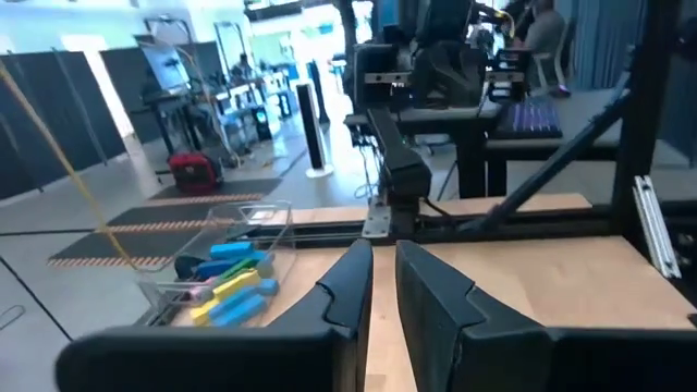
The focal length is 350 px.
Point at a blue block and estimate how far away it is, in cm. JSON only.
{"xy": [235, 249], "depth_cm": 64.9}
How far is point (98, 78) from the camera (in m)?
4.79
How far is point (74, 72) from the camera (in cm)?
458.9
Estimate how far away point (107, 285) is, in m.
2.33
